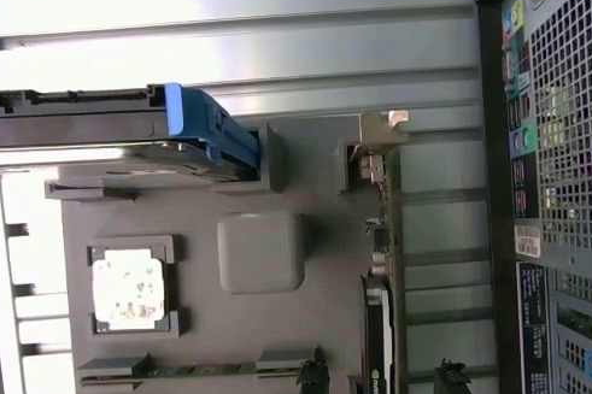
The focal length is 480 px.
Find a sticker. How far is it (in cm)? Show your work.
Pixel: (527, 235)
Endpoints: (528, 225), (528, 256)
Size in pixels = 256 - 225 = 31 px
True size: about 1.8 cm
Distance = focal length * true size / size in pixels = 480 * 1.8 / 31 = 27.9 cm
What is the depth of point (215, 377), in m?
0.288
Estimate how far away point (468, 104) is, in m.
0.309
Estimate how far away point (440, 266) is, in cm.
31.6
